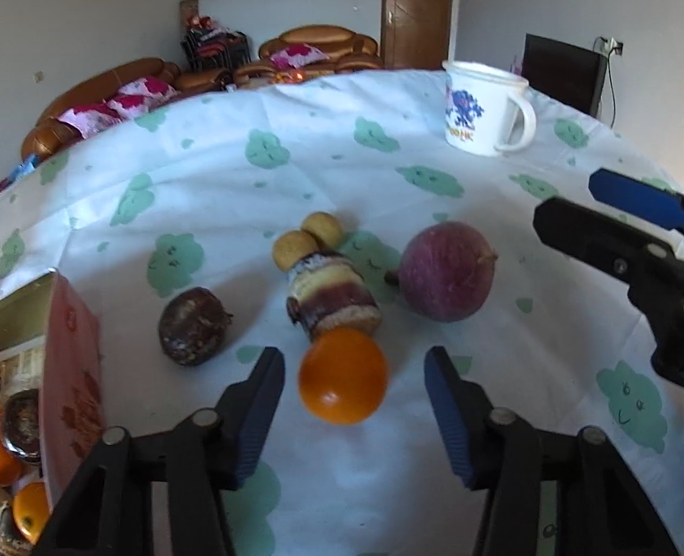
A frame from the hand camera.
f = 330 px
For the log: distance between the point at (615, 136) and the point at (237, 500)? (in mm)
That's roughly 517 mm.

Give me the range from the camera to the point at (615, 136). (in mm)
Maybe 281 mm.

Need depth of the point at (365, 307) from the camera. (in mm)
It's roughly 141 mm from the lens.

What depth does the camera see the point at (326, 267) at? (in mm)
About 149 mm from the camera.

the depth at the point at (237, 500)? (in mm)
I'd estimate 104 mm.

